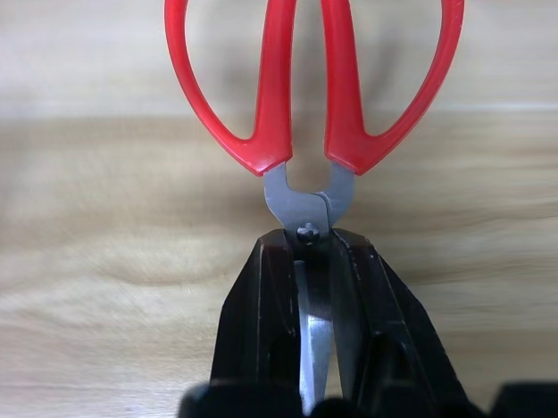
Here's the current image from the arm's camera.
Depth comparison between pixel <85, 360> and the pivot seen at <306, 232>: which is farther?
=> pixel <85, 360>
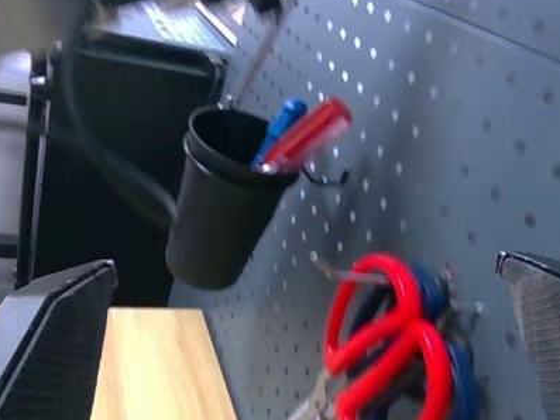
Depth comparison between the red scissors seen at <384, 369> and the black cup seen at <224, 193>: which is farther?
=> black cup
